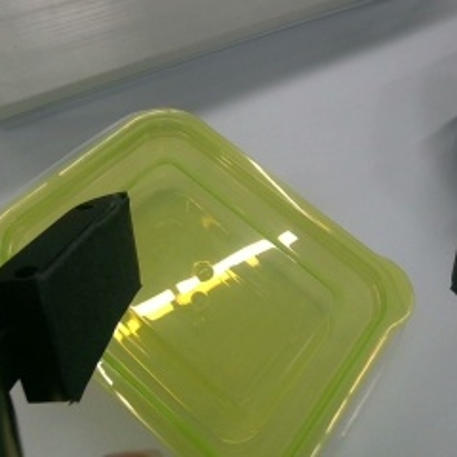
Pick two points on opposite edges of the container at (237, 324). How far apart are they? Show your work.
Actual size ≈ 14.6 cm
Edge pixels: (110, 395), (273, 177)
Apparent size = √((273 - 110)² + (395 - 177)²) = 272 px
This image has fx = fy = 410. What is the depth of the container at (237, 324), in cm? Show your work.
Distance from the camera = focal length · actual size / apparent size = 410 · 14.6 / 272 = 22.0 cm
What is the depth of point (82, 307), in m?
0.080
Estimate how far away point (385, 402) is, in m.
0.204
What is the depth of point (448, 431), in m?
0.203
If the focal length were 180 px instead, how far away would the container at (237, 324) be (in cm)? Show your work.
Distance from the camera = focal length · actual size / apparent size = 180 · 14.6 / 272 = 9.7 cm
